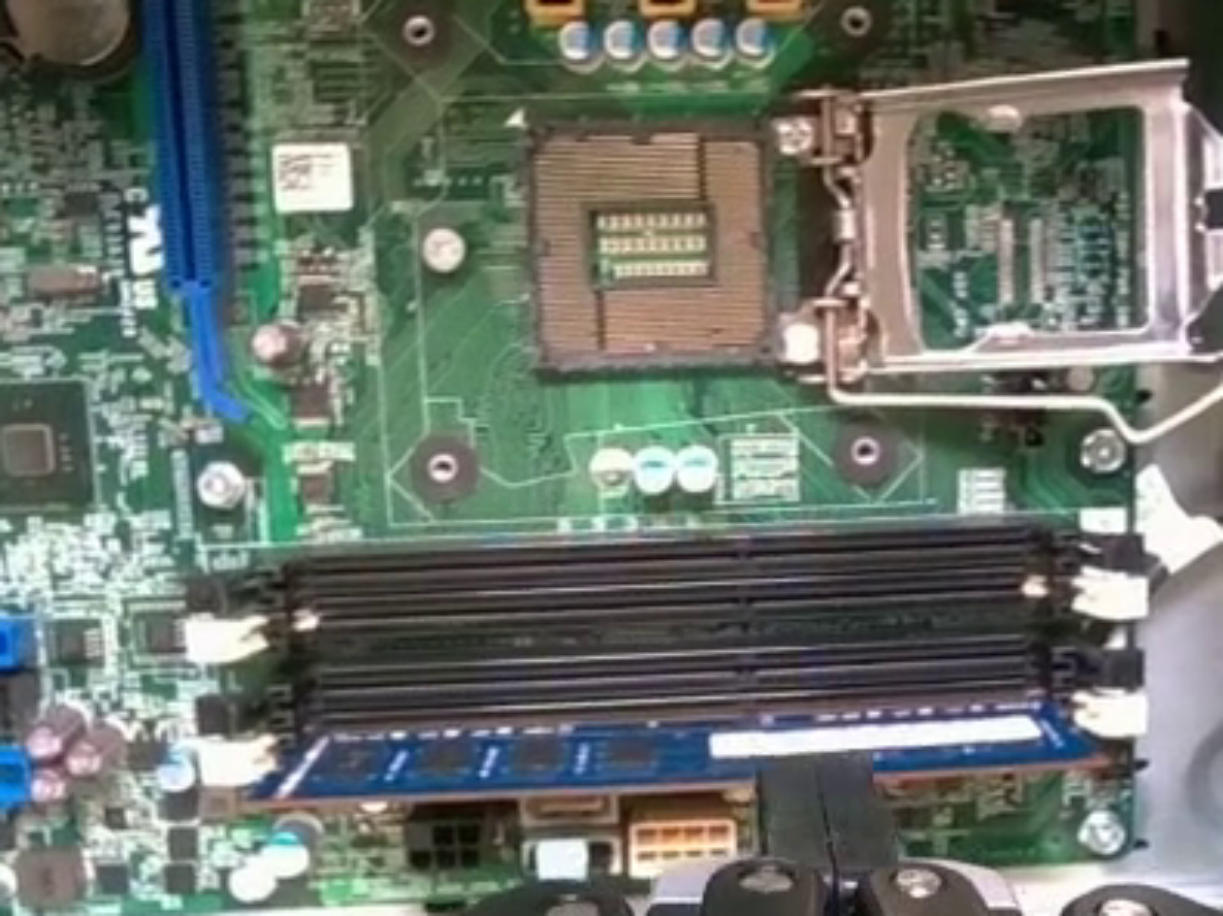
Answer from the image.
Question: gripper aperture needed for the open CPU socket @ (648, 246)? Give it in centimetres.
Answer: About 3.9 centimetres, judging by the image.

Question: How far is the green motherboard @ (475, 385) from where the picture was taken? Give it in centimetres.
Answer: Estimated at 21.6 centimetres.

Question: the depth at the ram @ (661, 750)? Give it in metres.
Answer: Looks like 0.204 metres.

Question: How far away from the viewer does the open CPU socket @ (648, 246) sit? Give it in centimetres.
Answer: It's roughly 21.4 centimetres from the lens.

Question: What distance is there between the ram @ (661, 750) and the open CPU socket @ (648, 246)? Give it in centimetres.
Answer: The distance is about 8.6 centimetres.

